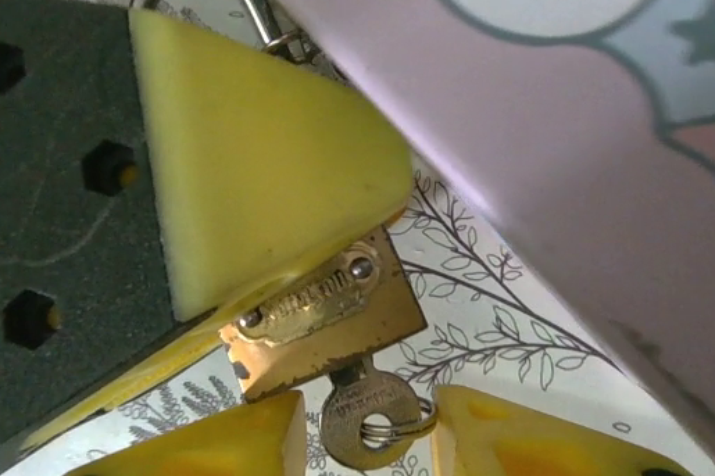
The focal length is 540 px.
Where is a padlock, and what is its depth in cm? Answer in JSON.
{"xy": [329, 308], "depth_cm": 7.9}
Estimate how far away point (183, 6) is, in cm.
15.5
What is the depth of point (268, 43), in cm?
13.7
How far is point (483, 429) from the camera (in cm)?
7.4
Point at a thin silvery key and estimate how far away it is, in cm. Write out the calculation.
Location: (363, 414)
Edges: (347, 465), (384, 373)
Size in the image = √((384 - 347)² + (465 - 373)²) = 99 px
Actual size ≈ 1.6 cm
Distance = focal length · actual size / size in the image = 540 · 1.6 / 99 = 8.7 cm
